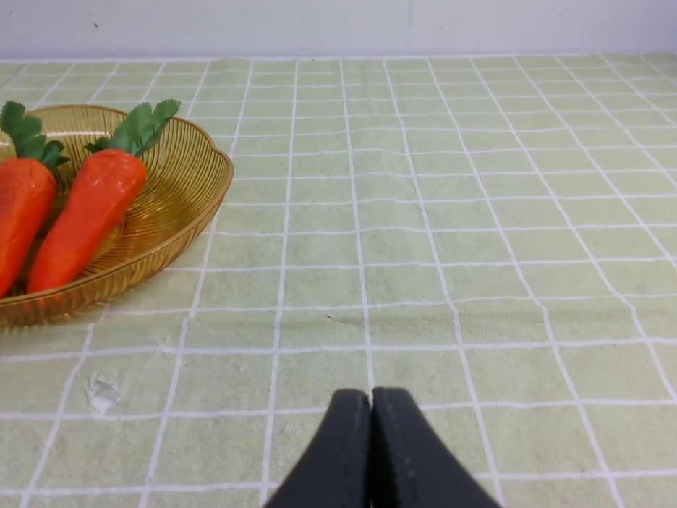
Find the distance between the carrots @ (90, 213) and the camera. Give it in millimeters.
403
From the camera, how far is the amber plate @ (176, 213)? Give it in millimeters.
440
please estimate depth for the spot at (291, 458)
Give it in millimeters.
281
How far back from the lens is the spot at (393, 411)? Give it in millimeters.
103
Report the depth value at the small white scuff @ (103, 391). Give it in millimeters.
315
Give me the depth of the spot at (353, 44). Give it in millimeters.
736
